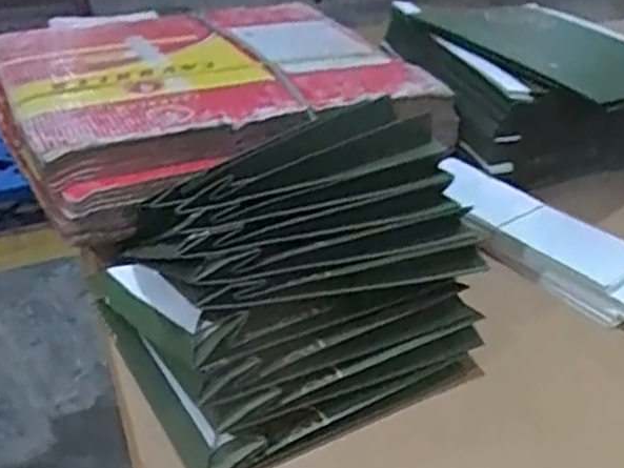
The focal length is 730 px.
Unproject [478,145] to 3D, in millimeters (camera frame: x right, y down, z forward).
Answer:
(205, -109, 901)

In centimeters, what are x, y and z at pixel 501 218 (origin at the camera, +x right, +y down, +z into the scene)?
(21.2, -1.8, 81.6)

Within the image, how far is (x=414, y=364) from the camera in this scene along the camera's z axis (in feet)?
2.094

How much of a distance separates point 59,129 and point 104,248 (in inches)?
5.24

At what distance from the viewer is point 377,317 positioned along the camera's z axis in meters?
0.617

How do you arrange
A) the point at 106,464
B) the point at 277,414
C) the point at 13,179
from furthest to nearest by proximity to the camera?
the point at 13,179, the point at 106,464, the point at 277,414

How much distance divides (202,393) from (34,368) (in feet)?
3.620

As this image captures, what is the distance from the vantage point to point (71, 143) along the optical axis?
740 millimetres

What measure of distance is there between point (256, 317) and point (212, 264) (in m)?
0.054

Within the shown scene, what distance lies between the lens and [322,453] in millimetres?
592

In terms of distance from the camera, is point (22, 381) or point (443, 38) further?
point (22, 381)

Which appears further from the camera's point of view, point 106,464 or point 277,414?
point 106,464

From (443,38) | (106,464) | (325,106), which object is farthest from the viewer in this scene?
(106,464)

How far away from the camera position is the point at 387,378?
62.7cm

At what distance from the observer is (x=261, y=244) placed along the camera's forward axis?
590 millimetres

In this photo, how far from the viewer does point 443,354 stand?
0.652m

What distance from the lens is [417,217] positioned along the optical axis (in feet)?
2.123

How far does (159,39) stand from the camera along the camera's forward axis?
100.2cm

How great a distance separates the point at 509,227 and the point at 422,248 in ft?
0.694

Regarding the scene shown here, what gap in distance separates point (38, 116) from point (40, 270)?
45.13 inches

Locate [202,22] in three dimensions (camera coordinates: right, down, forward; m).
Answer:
(-0.162, -0.313, 1.099)

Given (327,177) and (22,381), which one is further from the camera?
(22,381)

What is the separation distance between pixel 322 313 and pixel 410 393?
4.58 inches
